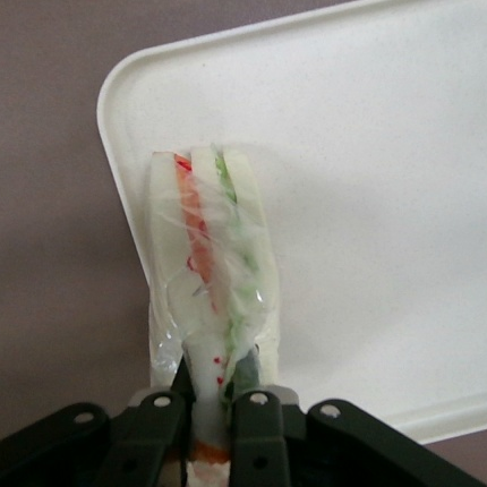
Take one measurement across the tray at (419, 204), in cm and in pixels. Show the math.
Physical size: about 27.6 cm
Edge pixels: (358, 1), (458, 435)
Size in the image = sqrt((458 - 358)^2 + (435 - 1)^2) = 445 px
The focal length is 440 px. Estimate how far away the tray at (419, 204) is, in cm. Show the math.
Distance from the camera = focal length * physical size / size in the image = 440 * 27.6 / 445 = 27.3 cm
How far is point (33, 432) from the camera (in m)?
0.101
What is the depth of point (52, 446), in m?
0.096
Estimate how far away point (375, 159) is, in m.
0.245
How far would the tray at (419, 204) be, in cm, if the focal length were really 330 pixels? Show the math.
Distance from the camera = focal length * physical size / size in the image = 330 * 27.6 / 445 = 20.5 cm
